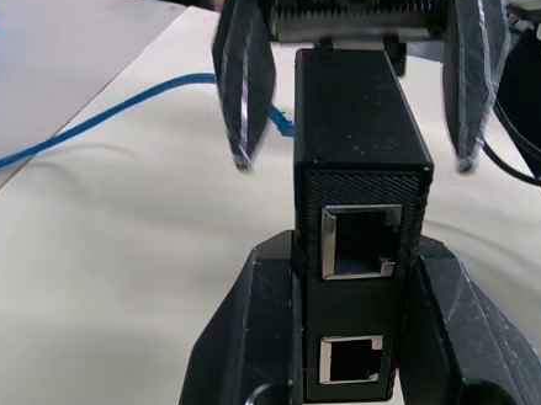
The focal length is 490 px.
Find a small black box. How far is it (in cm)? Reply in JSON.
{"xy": [364, 165], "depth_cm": 6.8}
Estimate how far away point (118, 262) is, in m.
0.276
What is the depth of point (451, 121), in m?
0.119
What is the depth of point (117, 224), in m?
0.301
